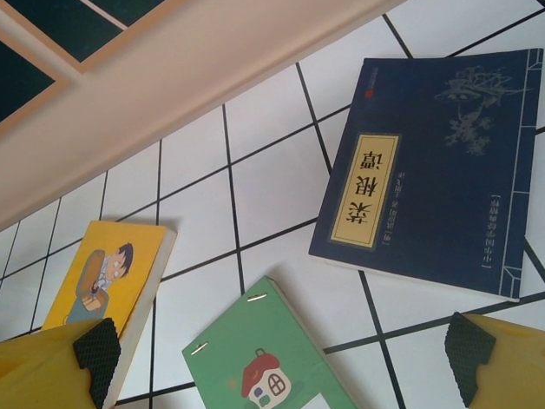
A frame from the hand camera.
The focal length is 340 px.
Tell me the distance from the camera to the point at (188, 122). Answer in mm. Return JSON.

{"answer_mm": 433}

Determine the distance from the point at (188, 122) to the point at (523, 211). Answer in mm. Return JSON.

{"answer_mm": 360}

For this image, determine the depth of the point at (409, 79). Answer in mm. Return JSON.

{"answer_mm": 281}

